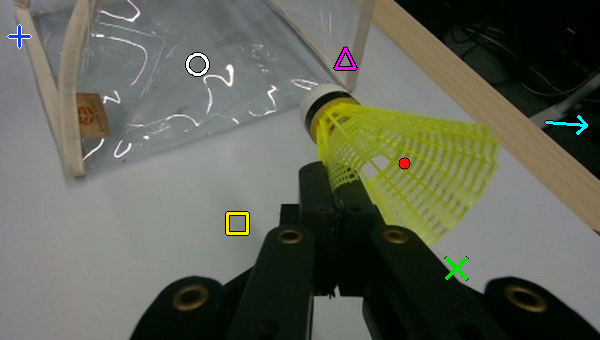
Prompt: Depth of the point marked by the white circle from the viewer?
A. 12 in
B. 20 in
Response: A

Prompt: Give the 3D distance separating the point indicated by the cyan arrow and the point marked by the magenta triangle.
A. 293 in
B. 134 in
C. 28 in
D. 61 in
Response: D

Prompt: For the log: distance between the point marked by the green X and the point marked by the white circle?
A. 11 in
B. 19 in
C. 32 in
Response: A

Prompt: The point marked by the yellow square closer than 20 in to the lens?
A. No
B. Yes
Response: B

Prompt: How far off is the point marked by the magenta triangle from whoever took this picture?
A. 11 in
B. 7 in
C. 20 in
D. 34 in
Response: A

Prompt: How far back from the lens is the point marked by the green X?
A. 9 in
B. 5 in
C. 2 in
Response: A

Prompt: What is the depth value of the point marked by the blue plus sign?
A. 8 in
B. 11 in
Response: B

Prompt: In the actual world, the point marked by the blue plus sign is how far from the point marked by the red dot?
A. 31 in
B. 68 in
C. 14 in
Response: C

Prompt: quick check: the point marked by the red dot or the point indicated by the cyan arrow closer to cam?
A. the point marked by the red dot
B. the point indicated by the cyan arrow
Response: A

